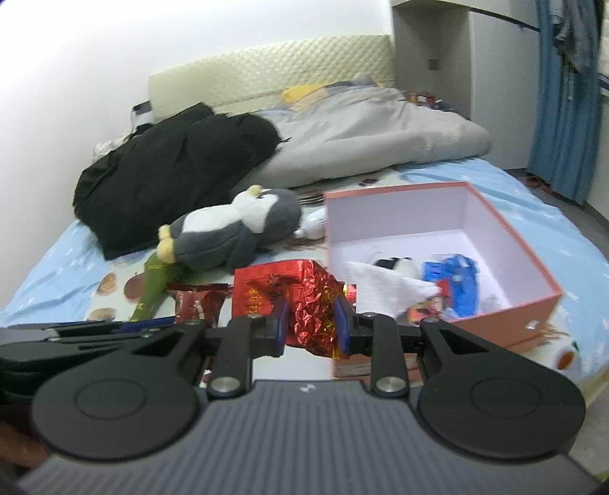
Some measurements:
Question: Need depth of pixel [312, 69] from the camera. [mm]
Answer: 1739 mm

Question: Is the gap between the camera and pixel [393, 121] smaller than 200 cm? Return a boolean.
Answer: true

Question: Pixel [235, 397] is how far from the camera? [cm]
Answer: 5.4 cm

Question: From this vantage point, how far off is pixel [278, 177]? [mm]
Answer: 754 mm

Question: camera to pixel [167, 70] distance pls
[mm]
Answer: 1633 mm

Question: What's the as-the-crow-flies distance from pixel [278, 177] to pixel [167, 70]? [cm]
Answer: 168.8 cm

